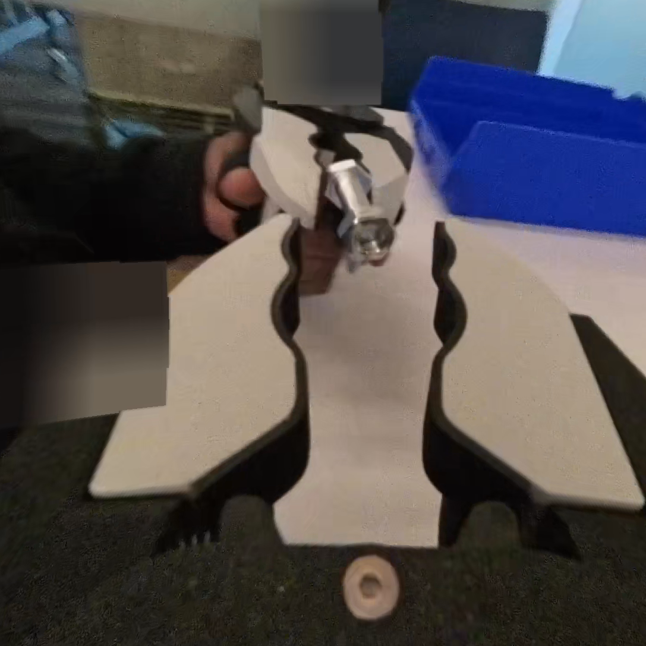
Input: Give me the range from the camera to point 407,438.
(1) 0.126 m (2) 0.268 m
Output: 2
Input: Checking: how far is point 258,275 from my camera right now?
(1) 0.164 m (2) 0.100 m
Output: 2
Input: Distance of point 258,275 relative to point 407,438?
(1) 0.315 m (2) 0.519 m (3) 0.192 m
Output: 3
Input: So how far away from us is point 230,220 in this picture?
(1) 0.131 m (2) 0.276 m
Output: 2
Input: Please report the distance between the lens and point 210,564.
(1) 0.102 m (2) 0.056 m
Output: 2
